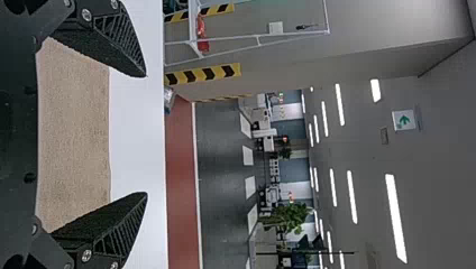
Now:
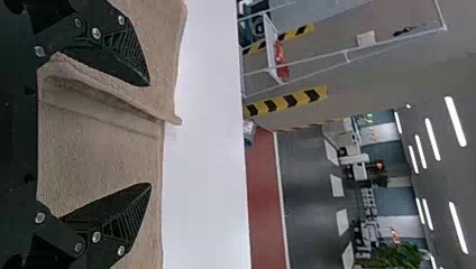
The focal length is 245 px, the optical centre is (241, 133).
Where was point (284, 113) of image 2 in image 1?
[202, 85]
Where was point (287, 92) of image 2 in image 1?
[206, 65]
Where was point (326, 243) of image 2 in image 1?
[234, 205]
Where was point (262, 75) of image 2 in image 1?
[183, 46]
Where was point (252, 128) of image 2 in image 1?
[170, 96]
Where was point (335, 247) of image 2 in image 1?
[242, 208]
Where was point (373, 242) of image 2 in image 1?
[273, 203]
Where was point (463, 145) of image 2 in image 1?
[342, 124]
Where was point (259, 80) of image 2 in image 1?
[180, 50]
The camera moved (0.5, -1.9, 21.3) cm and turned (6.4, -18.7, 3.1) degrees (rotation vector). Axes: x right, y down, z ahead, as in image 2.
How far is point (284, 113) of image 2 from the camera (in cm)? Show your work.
Match in image 1: (202, 85)
Lens distortion: small
Without the rotation = (202, 85) rotated by (-6.4, 18.7, -3.1) degrees = (281, 113)
Shift in x = 281 - 284 = -3 px, too small to triangulate
Depth ≈ 235.6 cm
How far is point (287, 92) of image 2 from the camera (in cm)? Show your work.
Match in image 1: (206, 65)
Lens distortion: small
Without the rotation = (206, 65) rotated by (-6.4, 18.7, -3.1) degrees = (284, 93)
Shift in x = 284 - 287 = -3 px, too small to triangulate
Depth ≈ 214.5 cm
